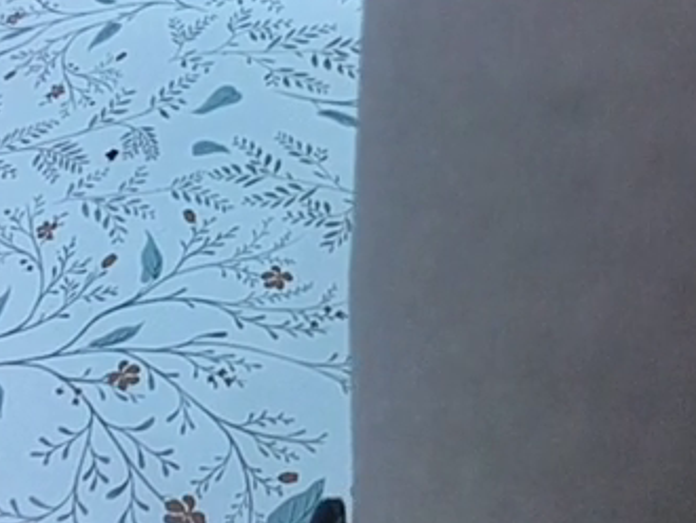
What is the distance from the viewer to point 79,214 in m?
0.391

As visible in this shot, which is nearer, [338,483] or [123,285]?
[338,483]

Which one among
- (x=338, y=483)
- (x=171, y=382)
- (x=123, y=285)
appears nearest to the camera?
(x=338, y=483)

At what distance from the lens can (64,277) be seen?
36.9 cm

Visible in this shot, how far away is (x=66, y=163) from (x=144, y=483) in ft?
0.673

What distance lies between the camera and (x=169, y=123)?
1.389ft

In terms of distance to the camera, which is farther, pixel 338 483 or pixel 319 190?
pixel 319 190

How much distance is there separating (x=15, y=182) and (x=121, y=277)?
106 mm

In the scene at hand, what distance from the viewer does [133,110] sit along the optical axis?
43.2 cm

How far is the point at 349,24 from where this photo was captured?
463 mm

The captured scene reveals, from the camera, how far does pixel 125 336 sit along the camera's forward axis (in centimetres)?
35.0

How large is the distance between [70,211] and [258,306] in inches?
5.11

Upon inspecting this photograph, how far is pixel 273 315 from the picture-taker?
0.352 metres

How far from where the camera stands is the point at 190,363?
341 mm

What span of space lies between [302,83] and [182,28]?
0.106 meters

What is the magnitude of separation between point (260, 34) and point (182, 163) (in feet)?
0.378

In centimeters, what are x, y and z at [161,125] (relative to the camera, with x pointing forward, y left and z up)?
(42.2, 11.4, 8.1)

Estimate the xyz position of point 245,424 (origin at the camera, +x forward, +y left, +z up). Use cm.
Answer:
(32.3, 4.7, -7.5)

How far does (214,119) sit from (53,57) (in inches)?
5.71

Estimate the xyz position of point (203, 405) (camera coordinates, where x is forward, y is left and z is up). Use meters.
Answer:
(0.329, 0.067, -0.068)

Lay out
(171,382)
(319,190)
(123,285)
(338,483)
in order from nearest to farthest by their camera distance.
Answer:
(338,483) < (171,382) < (123,285) < (319,190)

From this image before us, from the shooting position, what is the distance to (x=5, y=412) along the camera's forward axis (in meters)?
0.329

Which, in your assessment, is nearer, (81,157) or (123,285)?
(123,285)
